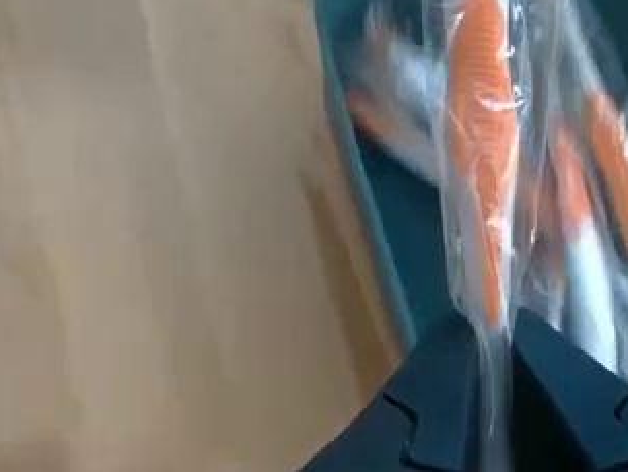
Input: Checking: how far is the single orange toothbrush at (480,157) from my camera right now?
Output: Estimated at 11.8 cm.
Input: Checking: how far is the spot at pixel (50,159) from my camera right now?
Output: Estimated at 25.4 cm.
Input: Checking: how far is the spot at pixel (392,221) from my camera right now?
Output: Estimated at 25.6 cm.
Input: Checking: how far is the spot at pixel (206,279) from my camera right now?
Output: Estimated at 24.6 cm.
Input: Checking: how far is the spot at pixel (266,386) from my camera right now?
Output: Estimated at 23.6 cm.
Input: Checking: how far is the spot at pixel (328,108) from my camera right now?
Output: Estimated at 26.5 cm.
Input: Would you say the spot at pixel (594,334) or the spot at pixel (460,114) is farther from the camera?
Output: The spot at pixel (594,334) is more distant.
